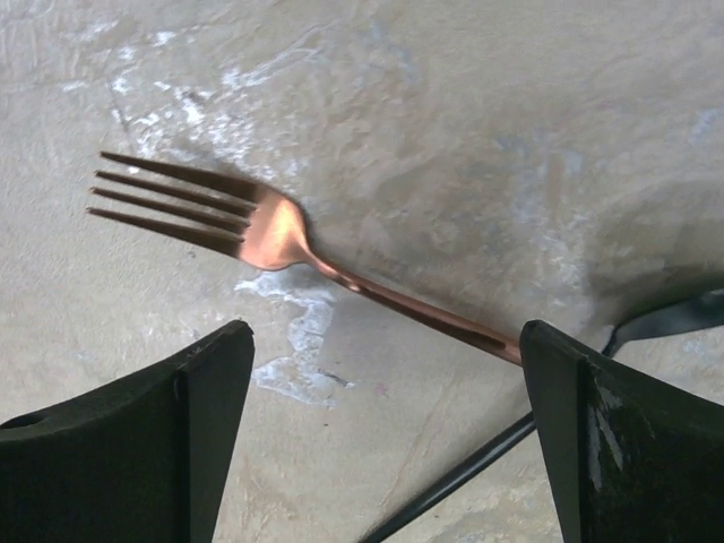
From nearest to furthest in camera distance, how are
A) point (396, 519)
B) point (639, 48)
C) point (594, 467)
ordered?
point (594, 467)
point (639, 48)
point (396, 519)

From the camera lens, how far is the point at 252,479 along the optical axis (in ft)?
0.674

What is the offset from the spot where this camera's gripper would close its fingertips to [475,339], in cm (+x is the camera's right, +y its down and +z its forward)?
(3.2, 0.6, 1.9)

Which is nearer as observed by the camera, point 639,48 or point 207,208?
point 639,48

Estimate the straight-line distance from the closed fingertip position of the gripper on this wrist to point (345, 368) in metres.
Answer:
0.037

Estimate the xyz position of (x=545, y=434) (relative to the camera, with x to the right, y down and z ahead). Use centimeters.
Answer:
(4.9, 4.4, 12.7)

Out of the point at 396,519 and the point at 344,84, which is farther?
the point at 396,519

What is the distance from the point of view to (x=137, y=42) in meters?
0.143

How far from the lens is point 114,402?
0.286 ft

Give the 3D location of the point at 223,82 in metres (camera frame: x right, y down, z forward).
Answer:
(-0.040, -0.055, 0.144)

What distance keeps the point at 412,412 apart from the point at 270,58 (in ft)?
0.424

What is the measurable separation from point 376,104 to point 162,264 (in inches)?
3.51

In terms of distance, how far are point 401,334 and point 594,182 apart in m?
0.079

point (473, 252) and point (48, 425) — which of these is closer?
point (48, 425)

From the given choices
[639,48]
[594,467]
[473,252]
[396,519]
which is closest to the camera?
[594,467]

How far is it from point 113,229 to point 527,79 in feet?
0.452

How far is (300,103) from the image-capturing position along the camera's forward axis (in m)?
0.144

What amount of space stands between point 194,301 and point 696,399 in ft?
0.491

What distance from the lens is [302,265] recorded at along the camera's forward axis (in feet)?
0.539

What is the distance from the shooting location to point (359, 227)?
6.19 inches

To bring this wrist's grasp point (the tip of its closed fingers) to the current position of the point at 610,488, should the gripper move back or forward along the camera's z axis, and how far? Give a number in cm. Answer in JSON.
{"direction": "back", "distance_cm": 6.0}

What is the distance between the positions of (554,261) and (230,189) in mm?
105

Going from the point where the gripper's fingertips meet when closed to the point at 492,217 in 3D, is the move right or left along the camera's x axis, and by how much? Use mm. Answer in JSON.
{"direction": "right", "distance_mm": 33}

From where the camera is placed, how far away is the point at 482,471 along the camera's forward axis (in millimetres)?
188

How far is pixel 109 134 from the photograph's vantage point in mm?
154

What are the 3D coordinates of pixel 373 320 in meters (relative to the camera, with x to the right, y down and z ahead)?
(0.004, 0.017, 0.170)

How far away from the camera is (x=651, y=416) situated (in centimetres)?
7.5
